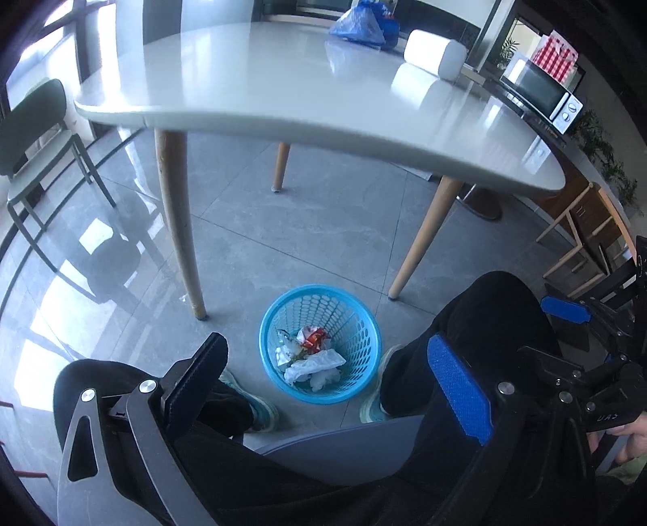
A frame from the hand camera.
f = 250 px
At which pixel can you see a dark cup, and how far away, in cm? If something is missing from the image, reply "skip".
skip
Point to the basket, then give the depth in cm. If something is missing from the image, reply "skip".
(364, 323), 58 centimeters
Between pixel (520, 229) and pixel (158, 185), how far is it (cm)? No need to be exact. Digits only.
227
